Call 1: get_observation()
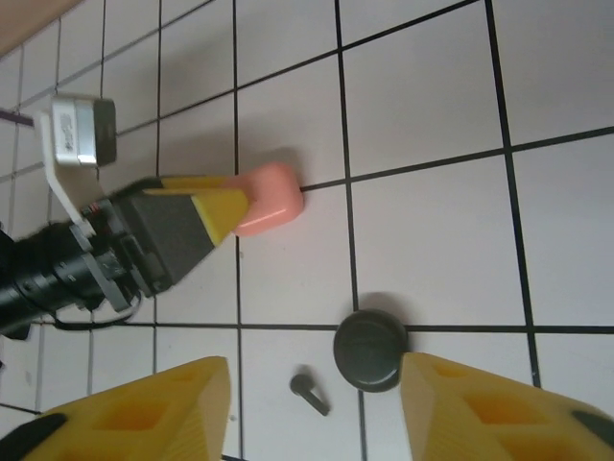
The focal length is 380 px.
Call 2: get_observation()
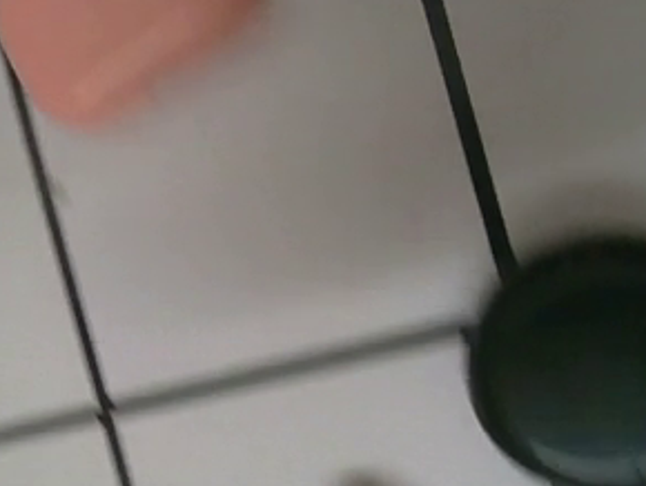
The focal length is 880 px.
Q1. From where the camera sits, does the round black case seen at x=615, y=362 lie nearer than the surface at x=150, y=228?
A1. yes

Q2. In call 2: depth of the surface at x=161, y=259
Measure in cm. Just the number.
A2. 20.6

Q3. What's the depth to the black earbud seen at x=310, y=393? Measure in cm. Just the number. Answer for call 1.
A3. 25.4

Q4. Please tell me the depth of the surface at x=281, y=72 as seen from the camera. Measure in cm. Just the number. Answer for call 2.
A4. 19.6

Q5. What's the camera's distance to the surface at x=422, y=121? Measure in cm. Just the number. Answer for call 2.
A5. 18.8

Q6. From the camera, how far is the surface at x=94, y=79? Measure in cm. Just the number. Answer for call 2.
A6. 19.0

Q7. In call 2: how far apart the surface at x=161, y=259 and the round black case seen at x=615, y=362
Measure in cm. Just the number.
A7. 10.0

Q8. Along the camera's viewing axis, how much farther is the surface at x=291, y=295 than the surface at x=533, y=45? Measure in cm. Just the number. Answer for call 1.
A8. 6.3

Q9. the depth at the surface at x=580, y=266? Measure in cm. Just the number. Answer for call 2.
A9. 16.6

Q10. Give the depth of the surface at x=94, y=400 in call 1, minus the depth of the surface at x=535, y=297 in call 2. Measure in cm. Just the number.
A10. -10.1

